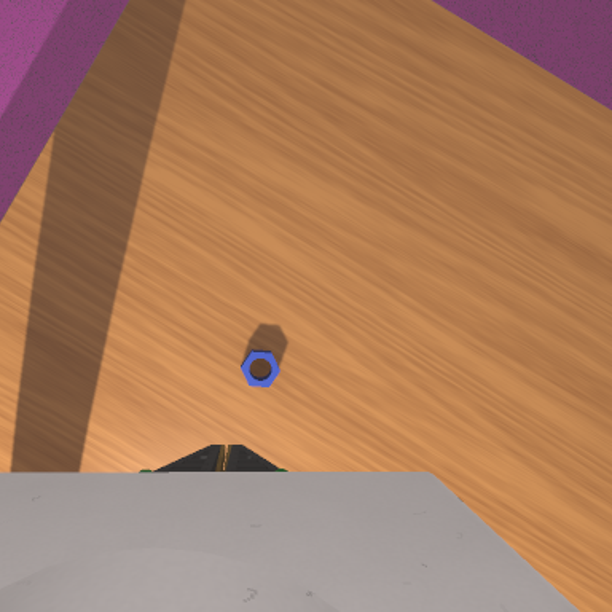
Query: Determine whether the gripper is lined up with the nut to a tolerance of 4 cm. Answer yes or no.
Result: Yes
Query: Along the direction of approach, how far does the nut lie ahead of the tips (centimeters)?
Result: 23.4
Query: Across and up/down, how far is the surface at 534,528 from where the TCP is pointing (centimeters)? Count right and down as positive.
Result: [+28.5, +16.4]
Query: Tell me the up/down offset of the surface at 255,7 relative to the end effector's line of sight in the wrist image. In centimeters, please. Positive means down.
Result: -33.8
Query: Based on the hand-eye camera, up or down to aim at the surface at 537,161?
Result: up
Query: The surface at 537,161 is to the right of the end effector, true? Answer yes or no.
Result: Yes
